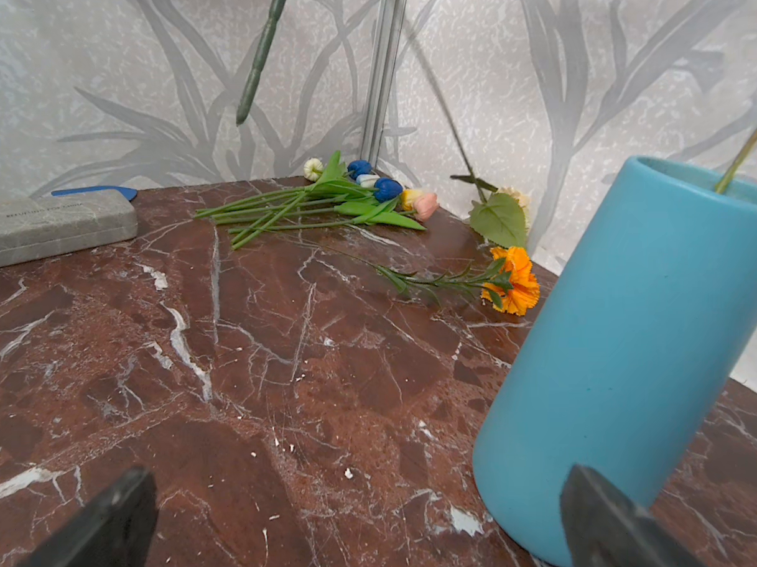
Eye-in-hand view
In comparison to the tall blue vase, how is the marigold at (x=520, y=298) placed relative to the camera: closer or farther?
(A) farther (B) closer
A
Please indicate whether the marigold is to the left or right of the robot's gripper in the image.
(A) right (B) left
A
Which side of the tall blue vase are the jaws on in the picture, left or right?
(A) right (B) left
B
